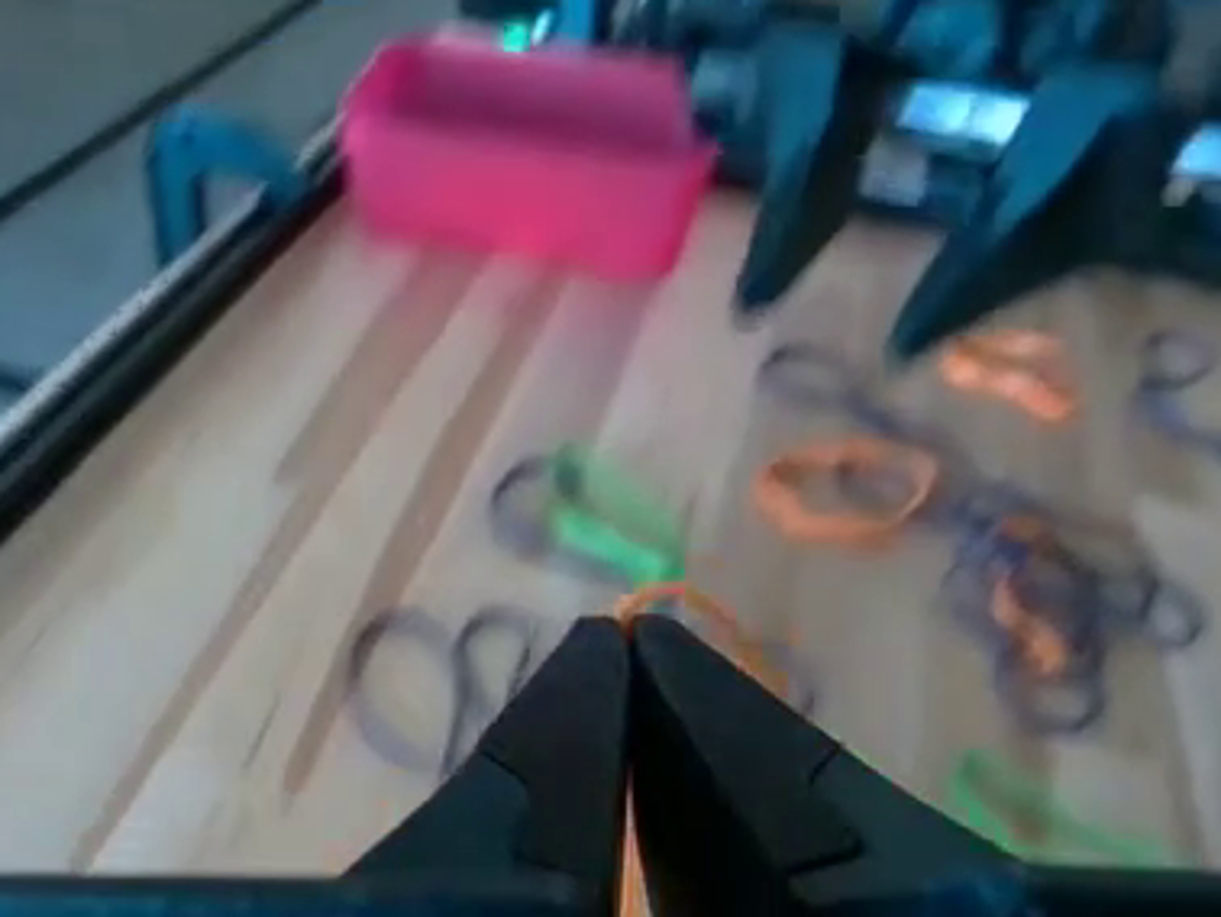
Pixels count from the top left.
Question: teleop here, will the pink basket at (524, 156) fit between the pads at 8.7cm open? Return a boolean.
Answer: false

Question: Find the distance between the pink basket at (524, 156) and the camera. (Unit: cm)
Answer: 49.6cm

